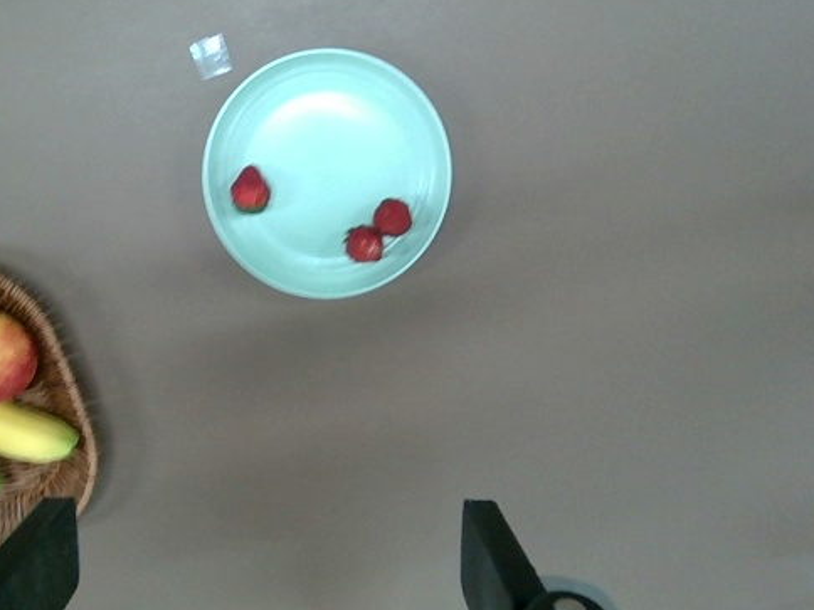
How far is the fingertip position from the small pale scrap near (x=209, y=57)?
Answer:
Something like 43.0 centimeters.
